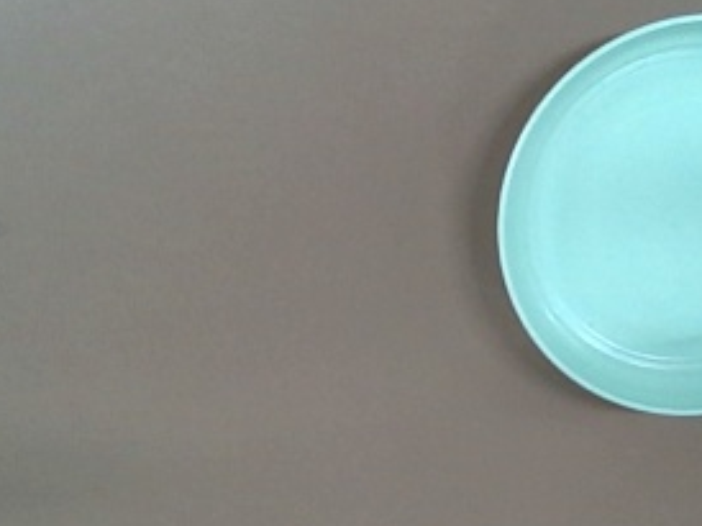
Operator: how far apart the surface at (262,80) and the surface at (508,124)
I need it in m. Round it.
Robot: Approximately 0.12 metres.
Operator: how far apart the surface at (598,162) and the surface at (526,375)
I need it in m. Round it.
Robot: Approximately 0.12 metres.
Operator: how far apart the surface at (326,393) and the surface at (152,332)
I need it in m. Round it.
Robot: Approximately 0.10 metres.
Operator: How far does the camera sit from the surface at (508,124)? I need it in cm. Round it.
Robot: Approximately 49 centimetres.
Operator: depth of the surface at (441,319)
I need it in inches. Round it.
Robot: Approximately 20 inches.
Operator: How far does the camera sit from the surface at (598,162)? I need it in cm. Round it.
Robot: Approximately 49 centimetres.
